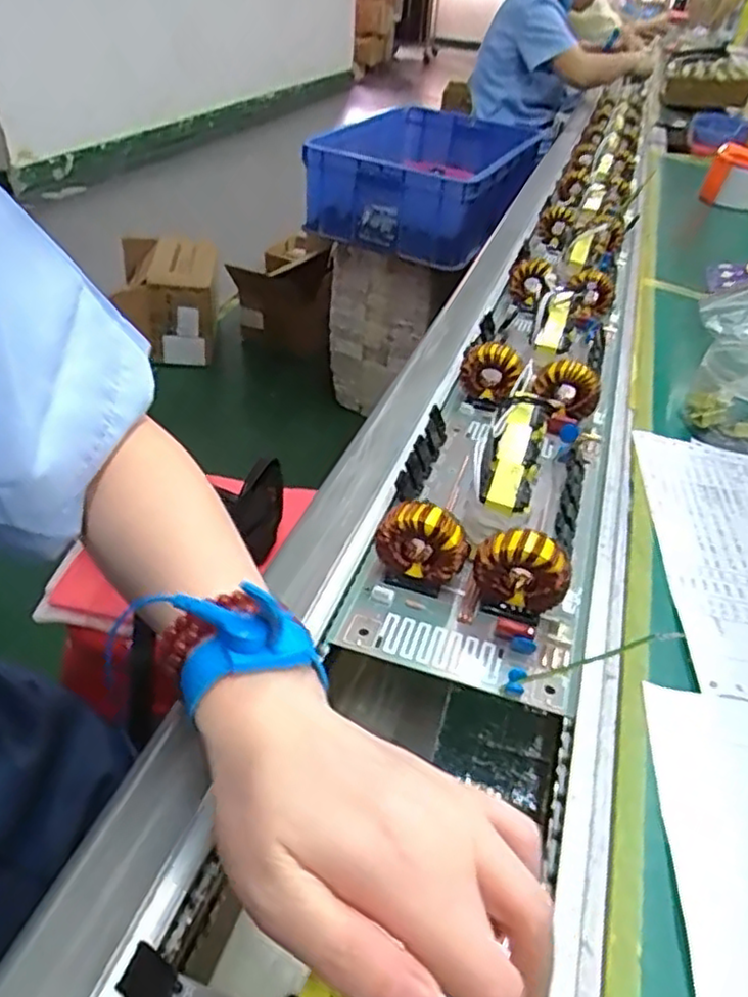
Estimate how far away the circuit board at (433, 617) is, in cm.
43.5
